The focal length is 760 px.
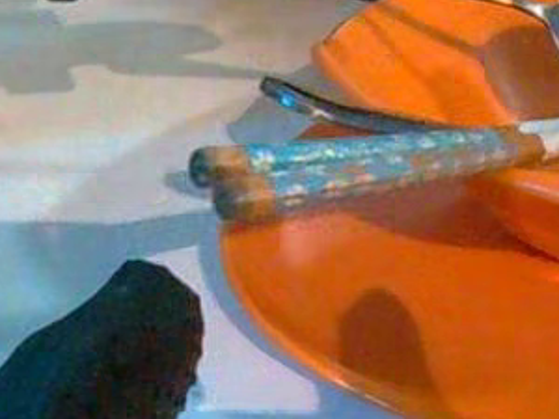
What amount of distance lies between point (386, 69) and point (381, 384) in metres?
0.102

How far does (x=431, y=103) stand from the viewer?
0.780 feet

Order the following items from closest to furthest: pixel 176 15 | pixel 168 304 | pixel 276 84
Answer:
pixel 168 304, pixel 276 84, pixel 176 15

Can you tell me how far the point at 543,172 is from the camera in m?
0.159

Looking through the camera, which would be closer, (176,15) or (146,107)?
(146,107)

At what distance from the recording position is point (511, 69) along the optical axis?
0.265 meters

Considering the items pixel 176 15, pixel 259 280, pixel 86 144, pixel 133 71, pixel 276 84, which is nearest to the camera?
pixel 276 84

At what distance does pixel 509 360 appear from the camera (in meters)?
0.186

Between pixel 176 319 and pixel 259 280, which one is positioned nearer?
pixel 176 319

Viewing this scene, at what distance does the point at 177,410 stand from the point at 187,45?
13.16 inches

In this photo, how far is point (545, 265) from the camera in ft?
0.713

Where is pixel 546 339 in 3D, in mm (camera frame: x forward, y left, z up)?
(192, -71, -35)

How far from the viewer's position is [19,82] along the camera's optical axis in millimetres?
387

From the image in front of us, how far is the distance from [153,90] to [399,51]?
0.156m

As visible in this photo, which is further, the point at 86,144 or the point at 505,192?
the point at 86,144

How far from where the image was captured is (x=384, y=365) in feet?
0.611

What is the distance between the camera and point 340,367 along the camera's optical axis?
0.177 metres

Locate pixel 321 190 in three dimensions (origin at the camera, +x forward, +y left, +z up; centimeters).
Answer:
(12.8, -0.7, 0.3)

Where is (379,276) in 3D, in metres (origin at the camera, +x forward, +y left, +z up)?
(0.218, -0.029, -0.020)

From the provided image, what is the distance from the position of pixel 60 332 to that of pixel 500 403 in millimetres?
121

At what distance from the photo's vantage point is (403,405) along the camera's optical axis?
0.549 feet

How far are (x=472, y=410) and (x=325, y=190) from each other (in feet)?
0.241

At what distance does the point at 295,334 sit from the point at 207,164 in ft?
0.266
